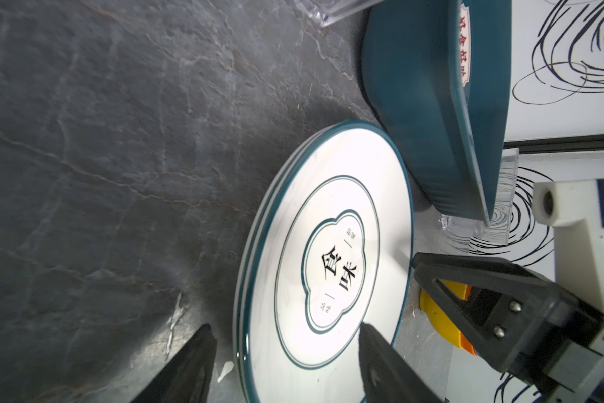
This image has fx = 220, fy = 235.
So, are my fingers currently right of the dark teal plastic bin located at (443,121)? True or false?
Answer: false
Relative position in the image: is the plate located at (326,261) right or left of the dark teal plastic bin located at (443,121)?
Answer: left
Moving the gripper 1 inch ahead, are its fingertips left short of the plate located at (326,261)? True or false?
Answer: true
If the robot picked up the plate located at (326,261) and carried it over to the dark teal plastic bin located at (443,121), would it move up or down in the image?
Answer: up
